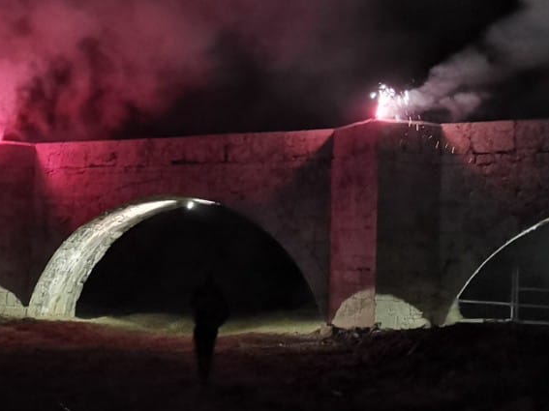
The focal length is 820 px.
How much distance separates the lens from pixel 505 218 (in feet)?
39.2

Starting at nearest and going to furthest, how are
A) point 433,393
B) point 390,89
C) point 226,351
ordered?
point 433,393 < point 226,351 < point 390,89

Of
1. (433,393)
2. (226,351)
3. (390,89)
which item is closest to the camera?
(433,393)

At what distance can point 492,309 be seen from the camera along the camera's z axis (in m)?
16.6

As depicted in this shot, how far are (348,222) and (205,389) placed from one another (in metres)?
4.86

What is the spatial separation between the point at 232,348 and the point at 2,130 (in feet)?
27.8

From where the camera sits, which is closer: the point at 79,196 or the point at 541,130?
the point at 541,130

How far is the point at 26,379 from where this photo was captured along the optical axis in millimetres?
8151

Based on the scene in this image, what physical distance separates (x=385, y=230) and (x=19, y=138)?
9423mm

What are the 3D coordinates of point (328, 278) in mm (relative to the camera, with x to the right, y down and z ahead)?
(760, 1087, 12501)

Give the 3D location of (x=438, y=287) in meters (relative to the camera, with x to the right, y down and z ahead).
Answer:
(2.18, 1.14, 12.01)

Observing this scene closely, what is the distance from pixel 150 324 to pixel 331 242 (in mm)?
5050

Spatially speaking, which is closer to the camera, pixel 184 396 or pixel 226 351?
pixel 184 396

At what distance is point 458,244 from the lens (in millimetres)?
12068

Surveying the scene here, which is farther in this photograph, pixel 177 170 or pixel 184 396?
pixel 177 170

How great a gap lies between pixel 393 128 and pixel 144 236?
1306 cm

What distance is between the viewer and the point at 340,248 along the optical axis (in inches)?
479

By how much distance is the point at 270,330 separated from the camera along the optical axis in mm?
14292

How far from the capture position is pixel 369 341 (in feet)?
32.1

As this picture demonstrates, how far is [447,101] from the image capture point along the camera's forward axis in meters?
13.4

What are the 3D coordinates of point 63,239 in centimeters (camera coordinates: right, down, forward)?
(-374, 60, 1427)

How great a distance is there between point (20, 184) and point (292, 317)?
629 centimetres

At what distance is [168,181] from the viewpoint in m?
13.6
